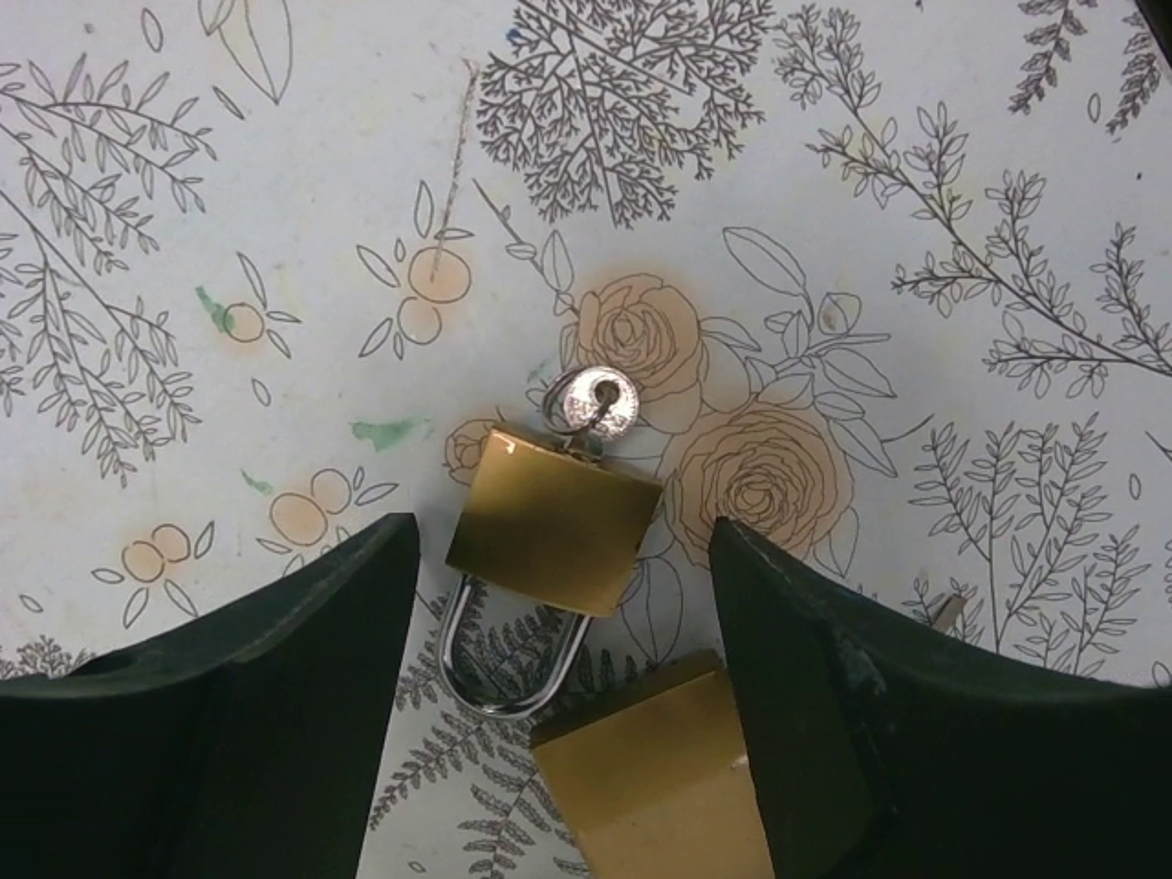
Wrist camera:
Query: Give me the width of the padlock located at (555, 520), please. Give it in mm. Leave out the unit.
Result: 36
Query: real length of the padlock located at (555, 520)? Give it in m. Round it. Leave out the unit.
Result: 0.08
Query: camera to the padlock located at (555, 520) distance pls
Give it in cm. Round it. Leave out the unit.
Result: 14
